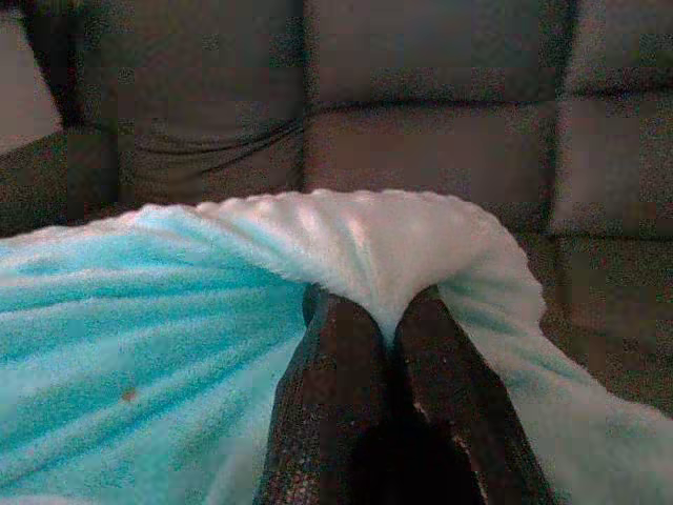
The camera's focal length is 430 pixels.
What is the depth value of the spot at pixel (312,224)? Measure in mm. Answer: 93 mm
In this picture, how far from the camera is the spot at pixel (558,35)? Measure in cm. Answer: 80.7 cm
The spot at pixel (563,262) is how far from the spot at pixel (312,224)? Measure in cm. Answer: 82.8 cm
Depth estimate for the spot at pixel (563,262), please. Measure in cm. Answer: 80.1 cm
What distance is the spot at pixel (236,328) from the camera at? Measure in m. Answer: 0.102 m
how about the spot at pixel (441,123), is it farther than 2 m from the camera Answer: No
